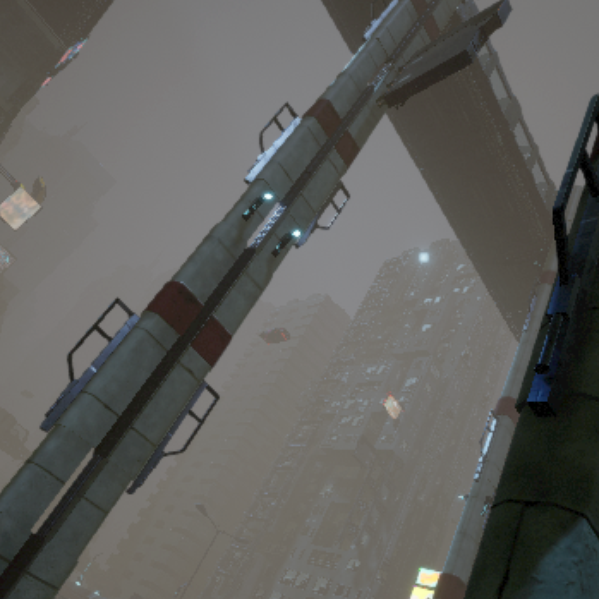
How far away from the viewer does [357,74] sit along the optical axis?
20848mm

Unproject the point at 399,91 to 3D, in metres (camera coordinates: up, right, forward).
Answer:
(6.83, 3.42, 20.21)

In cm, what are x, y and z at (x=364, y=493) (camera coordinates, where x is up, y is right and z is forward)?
(-2483, 831, 6625)

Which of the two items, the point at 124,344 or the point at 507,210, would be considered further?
the point at 507,210

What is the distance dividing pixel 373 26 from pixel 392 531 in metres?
50.4

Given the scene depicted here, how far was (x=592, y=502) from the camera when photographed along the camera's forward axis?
11.5ft

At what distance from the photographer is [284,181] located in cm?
1724

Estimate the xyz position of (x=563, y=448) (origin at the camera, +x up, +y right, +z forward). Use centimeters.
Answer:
(-108, 187, 375)

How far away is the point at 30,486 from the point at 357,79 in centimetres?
1692

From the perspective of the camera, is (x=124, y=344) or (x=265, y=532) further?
(x=265, y=532)

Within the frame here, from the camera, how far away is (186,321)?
45.4 feet

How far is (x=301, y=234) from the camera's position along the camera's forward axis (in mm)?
17573

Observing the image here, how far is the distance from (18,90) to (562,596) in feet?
161

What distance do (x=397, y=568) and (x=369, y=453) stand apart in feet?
44.4

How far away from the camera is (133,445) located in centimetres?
1219

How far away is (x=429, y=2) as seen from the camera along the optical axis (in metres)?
25.6

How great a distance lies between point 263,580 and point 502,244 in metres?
49.3

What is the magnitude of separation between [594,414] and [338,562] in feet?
201

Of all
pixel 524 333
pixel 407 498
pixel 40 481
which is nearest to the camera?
pixel 40 481

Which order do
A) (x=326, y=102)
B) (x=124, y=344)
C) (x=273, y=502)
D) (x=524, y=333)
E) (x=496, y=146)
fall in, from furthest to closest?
(x=273, y=502), (x=496, y=146), (x=524, y=333), (x=326, y=102), (x=124, y=344)

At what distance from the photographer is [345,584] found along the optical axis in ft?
180

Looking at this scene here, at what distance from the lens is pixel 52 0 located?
3930cm

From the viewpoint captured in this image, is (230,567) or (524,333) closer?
(524,333)
